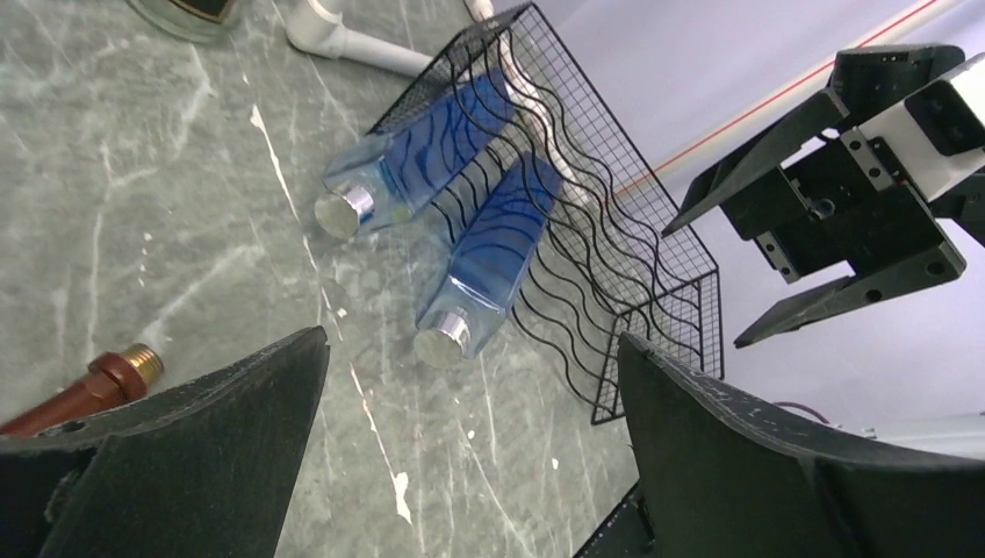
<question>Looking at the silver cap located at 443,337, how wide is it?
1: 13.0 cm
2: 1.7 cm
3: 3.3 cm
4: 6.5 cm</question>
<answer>3: 3.3 cm</answer>
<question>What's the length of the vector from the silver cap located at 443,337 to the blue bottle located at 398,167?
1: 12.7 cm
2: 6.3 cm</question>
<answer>1: 12.7 cm</answer>
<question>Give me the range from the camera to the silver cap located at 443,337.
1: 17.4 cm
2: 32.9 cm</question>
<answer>2: 32.9 cm</answer>
